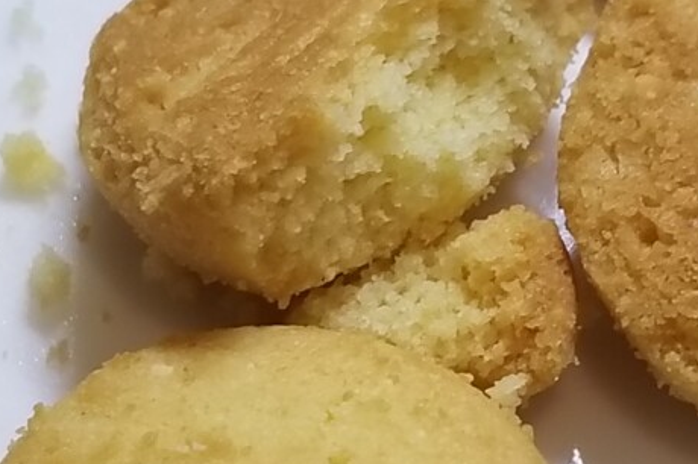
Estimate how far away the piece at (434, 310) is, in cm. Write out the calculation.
Opposite edges: (290, 323), (542, 216)
Physical size ≈ 2.3 cm
Apparent size = √((542 − 290)² + (323 − 216)²) = 274 px
Focal length ≈ 1170 px
Depth = focal length × physical size ÷ apparent size = 1170 × 2.3 ÷ 274 = 9.8 cm
